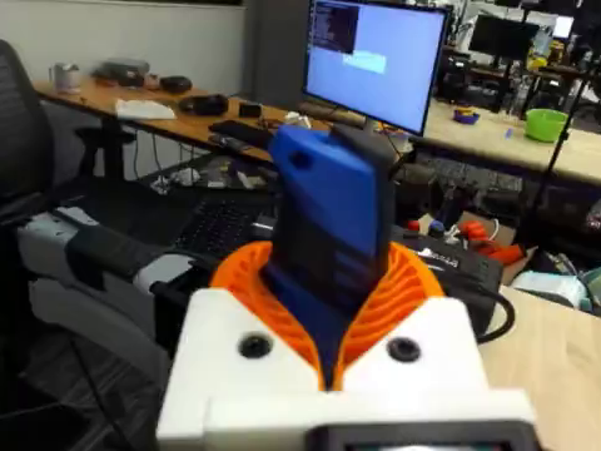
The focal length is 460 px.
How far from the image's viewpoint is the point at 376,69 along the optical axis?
1460 mm

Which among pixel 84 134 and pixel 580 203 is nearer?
pixel 84 134

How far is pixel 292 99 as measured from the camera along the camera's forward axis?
3113mm

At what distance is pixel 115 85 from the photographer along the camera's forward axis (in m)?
2.04

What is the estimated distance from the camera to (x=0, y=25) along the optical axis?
1.80 m

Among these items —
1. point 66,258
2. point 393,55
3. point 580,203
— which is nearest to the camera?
point 66,258

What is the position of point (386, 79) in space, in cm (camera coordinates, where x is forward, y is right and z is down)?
(143.9, 27.2, -46.4)

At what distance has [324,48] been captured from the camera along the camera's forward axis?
1.62 meters

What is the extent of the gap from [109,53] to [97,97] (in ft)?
1.85

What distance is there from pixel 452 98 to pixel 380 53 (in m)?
1.74

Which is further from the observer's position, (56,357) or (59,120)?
(59,120)

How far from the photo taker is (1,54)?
1.58m

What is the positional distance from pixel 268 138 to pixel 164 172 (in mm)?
1550

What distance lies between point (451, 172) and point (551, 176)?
1461mm

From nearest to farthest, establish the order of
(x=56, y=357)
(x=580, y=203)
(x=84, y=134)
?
(x=56, y=357) < (x=84, y=134) < (x=580, y=203)

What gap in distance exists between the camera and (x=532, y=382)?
2.060ft

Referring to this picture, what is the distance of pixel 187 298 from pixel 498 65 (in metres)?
5.18

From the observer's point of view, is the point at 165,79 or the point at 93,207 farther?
the point at 165,79

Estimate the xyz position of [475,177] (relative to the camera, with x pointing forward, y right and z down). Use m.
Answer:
(3.417, 1.319, -0.365)

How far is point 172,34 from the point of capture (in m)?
2.62

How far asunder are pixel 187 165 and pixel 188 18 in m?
0.93

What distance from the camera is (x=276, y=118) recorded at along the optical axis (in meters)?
1.92

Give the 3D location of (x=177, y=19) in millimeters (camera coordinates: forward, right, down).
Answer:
(2634, -708, -1187)
